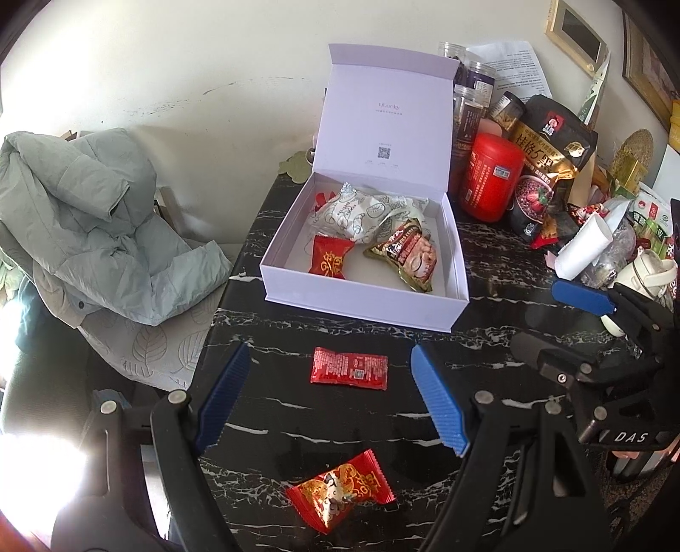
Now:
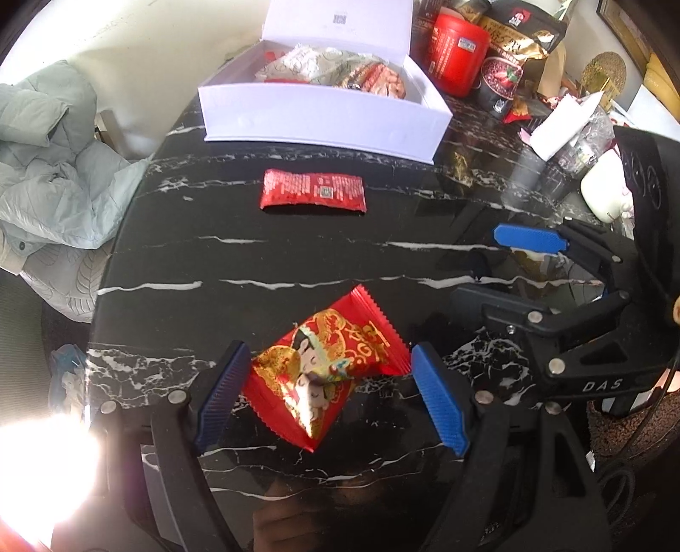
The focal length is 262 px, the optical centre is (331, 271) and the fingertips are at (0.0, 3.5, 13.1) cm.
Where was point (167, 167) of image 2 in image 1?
[235, 321]
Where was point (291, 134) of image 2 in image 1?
[337, 310]
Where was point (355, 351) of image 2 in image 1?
[358, 490]
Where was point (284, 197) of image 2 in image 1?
[327, 377]
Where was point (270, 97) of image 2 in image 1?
[321, 285]
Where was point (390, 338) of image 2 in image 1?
[382, 482]
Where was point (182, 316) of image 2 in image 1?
[254, 450]
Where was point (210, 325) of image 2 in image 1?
[273, 459]
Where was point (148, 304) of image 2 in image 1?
[228, 438]
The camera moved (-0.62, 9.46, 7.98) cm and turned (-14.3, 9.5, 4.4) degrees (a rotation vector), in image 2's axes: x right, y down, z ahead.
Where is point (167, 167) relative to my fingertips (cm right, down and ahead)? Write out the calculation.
Match in image 1: (235, 321)
Lens distortion: too large to triangulate
Estimated depth ≈ 19.2 cm
Right of the camera ≈ -15.1 cm
Down from the camera ≈ -9.6 cm
From the fingertips = (right, down, depth) - fingertips = (-15.1, -9.6, 19.2) - (0.0, 3.5, 13.1) = (-15.1, -13.1, 6.1) cm
If I closed now, would that point be between the fingertips? no
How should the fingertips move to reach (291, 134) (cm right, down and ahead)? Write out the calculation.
Match in image 1: (337, 310)
Lens distortion: too large to triangulate
Estimated depth ≈ 21.1 cm
Right of the camera ≈ -3.6 cm
Down from the camera ≈ -12.4 cm
From the fingertips = (right, down, depth) - fingertips = (-3.6, -12.4, 21.1) - (0.0, 3.5, 13.1) = (-3.6, -15.9, 8.0) cm
If I closed now, would that point be between the fingertips? no
